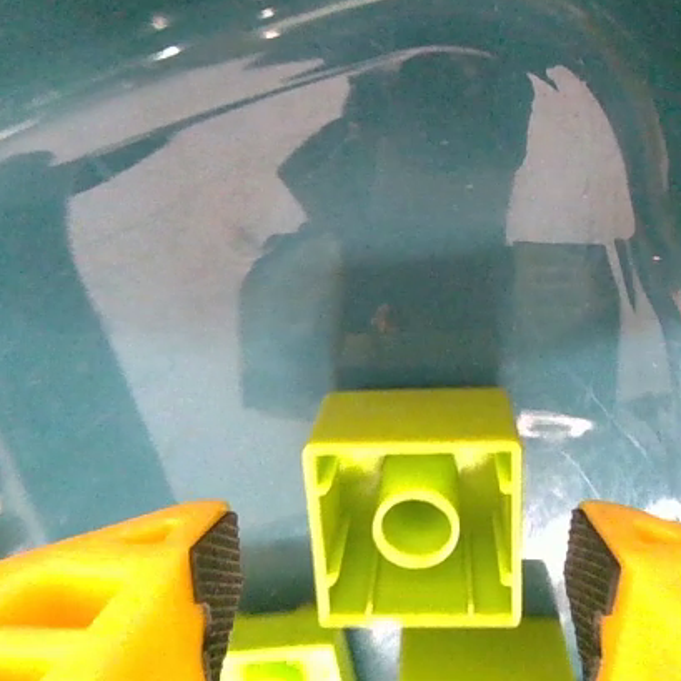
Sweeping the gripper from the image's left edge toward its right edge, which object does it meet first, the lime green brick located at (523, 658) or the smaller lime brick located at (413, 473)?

the smaller lime brick

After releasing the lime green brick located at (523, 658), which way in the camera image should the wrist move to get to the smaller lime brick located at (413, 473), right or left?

left

